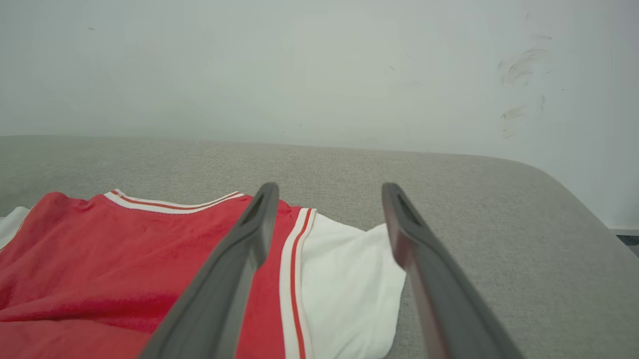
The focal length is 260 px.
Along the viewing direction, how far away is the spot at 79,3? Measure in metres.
Approx. 0.481 m

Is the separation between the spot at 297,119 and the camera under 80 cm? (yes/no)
Yes

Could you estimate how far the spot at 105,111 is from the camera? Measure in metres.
Approx. 0.608 m

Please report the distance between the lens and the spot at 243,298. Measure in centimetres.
Approx. 7.3 cm

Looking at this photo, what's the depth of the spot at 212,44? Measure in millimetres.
Approx. 501 mm

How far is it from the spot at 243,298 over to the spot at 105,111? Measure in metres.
Approx. 0.743 m

